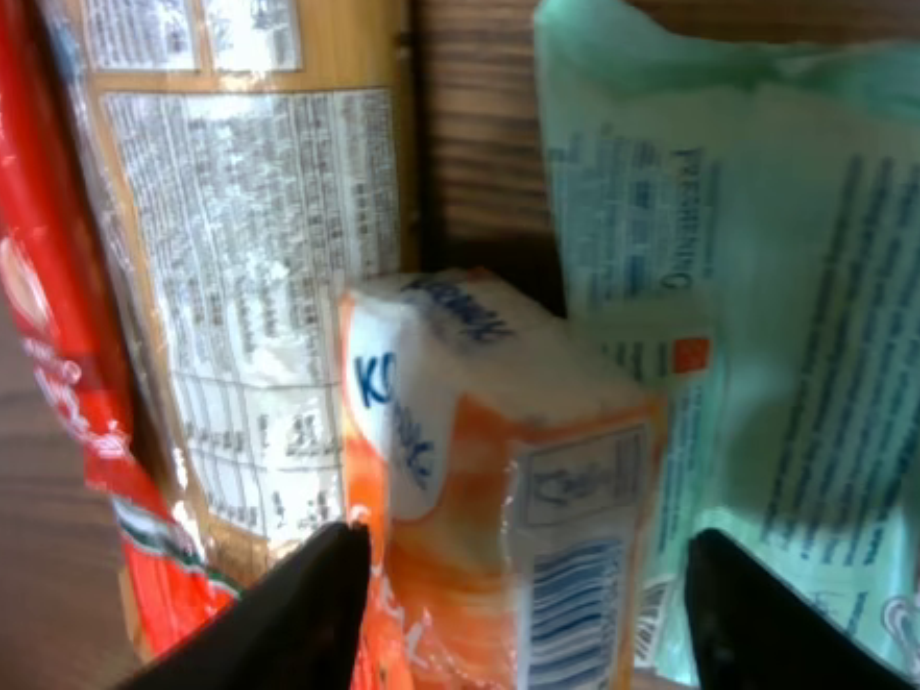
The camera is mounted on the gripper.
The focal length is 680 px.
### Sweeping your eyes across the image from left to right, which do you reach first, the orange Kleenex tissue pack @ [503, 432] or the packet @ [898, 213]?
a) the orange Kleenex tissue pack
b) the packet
a

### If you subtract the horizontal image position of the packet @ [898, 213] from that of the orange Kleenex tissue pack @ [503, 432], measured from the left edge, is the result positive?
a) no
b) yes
a

